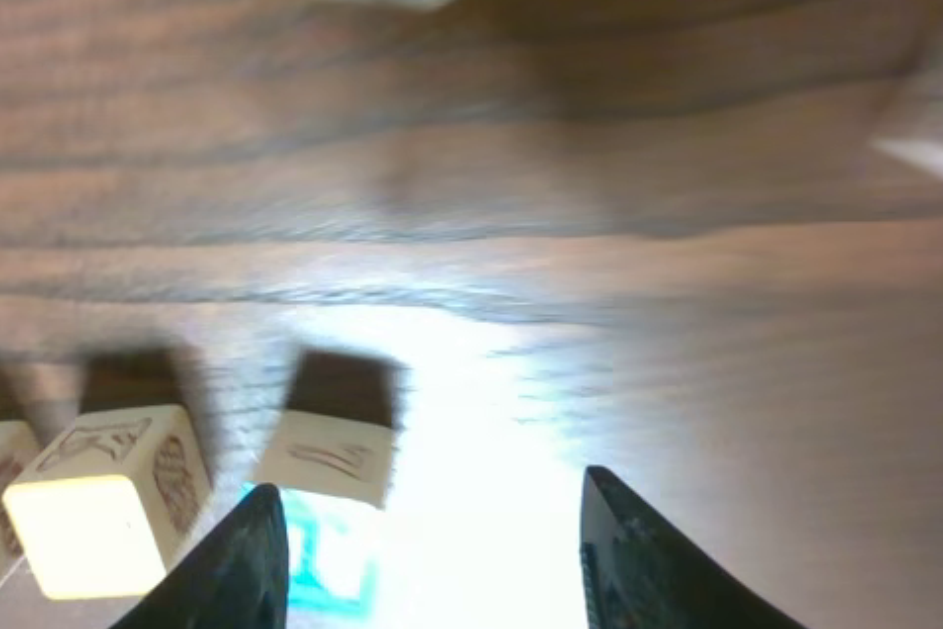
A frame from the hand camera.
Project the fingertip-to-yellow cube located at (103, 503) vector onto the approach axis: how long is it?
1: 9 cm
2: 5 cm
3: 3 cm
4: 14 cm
3
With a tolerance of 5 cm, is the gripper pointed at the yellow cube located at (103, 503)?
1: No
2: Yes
1
